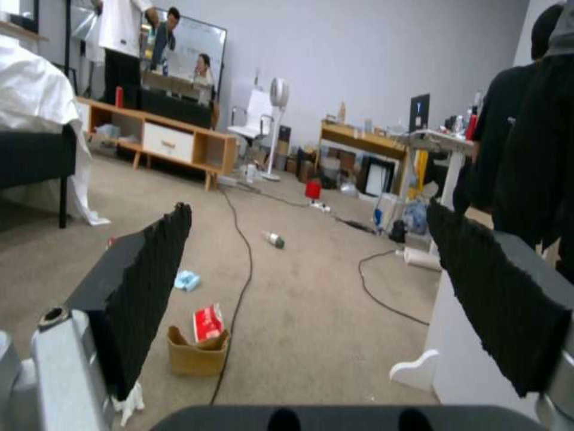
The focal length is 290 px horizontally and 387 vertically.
am i right that the spot at (274, 96) is further from camera than the spot at (152, 169)
True or false? -> true
What's the distance from my viewpoint to the spot at (523, 30) (meters)? -> approx. 4.67 meters
does the spot at (118, 102) sit closer to the lens than the spot at (224, 276) does
True or false? -> false
How far into the scene is the spot at (200, 151), counting from the camera (meters)? -> approx. 2.56 meters
What's the depth to the spot at (482, 374) (meters)? -> approx. 0.71 meters
The spot at (118, 102) is how far from the spot at (200, 151) (meters)? -> approx. 0.80 meters
How far from the spot at (224, 276) is the spot at (152, 169) (meters)? -> approx. 1.85 meters
